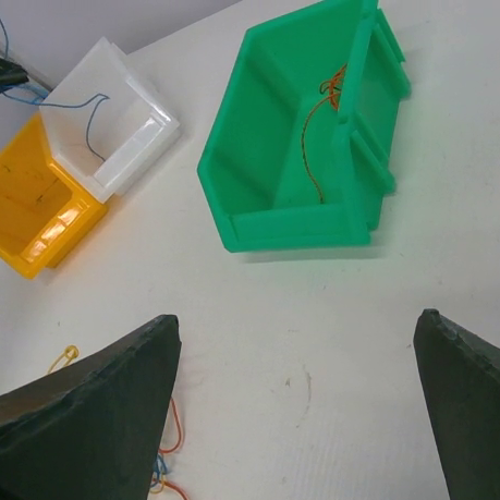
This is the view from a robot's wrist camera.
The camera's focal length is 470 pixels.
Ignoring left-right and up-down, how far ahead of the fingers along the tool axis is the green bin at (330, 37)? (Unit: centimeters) 28.7 cm.
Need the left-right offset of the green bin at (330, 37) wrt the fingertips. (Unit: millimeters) 24 mm to the right.
